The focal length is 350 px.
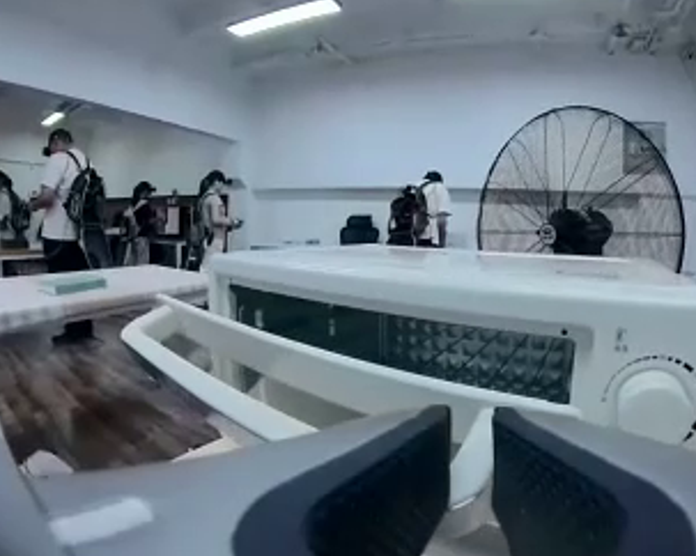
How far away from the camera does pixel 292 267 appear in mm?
302

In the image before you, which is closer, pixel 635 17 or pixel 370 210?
pixel 635 17

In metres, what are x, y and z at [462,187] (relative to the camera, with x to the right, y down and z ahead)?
(1.256, -1.025, 3.655)

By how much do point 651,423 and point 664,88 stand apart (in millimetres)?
4271

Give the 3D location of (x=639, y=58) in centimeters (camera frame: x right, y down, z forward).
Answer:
(294.9, -237.2, 233.0)

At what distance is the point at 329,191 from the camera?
14.933 feet

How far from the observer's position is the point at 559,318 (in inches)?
6.47

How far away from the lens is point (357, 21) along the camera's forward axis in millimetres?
3410

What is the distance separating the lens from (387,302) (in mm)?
242

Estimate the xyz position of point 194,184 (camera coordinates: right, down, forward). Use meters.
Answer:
(-2.481, -1.390, 5.520)

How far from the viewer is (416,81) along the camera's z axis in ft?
12.123

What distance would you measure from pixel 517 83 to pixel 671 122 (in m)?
1.794

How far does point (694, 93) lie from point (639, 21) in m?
1.031

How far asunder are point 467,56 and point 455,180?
1.497 m

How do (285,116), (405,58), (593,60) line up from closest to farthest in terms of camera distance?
(593,60) < (405,58) < (285,116)

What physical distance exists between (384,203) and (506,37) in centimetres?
242.5

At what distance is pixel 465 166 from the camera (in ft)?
11.807

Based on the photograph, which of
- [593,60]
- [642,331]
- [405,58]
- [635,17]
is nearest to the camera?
[642,331]

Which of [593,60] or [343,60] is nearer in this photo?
[593,60]

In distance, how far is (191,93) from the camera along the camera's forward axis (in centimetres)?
410.1

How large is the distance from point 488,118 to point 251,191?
346.7 centimetres

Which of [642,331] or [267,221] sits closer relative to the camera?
[642,331]

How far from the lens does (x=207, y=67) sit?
4.157 m
